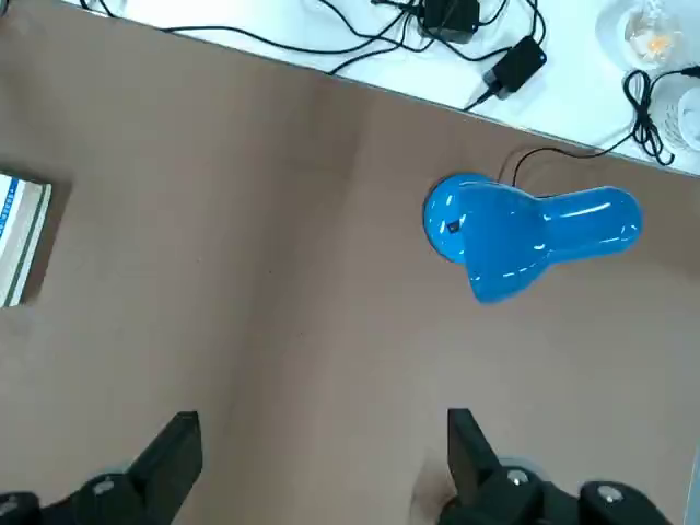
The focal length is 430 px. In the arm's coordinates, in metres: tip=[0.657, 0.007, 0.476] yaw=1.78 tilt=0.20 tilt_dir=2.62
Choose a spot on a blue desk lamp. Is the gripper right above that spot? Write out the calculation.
Blue desk lamp: at (485, 224)
Spot straight below the gripper: (305, 311)
Error right in the image ~ 0.134 m
Error up in the image ~ 0.090 m
Image right, in the arm's axes = (cos(yaw), sin(yaw)) = (cos(1.78), sin(1.78)) = (-0.208, 0.978)
Image up, in the arm's axes = (-sin(yaw), cos(yaw)) = (-0.978, -0.208)
Move = error right * image right + error up * image up = 0.134 * (-0.208, 0.978) + 0.090 * (-0.978, -0.208) = (-0.116, 0.112) m
New position = tip + move = (0.657, 0.007) + (-0.116, 0.112) = (0.541, 0.119) m
Length of the move = sqrt((-0.116)**2 + 0.112**2) = 0.161 m
Lined up (within 0.02 m)? 0.161 >= 0.02, so no
